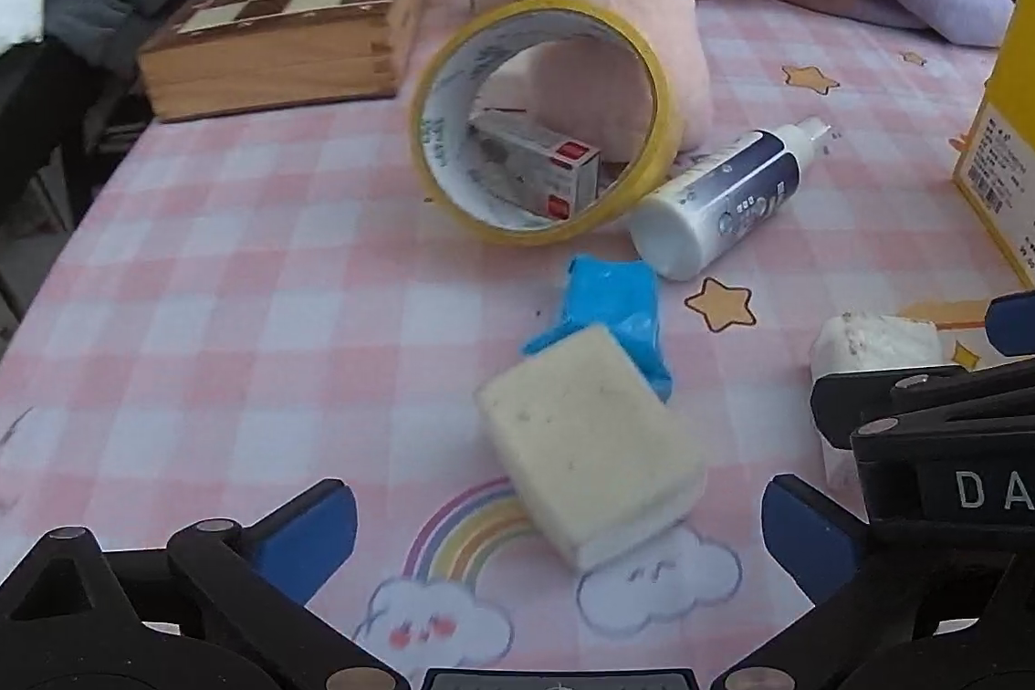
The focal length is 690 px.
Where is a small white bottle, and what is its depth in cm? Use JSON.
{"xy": [690, 220], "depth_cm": 22.1}
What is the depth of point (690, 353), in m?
0.22
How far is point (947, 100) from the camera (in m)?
0.35
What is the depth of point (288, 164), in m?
0.29
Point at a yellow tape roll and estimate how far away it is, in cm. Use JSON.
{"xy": [447, 153], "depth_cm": 24.2}
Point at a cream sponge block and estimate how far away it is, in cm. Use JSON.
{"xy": [604, 466], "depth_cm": 16.3}
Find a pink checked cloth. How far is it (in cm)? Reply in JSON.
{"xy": [259, 318], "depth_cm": 23.0}
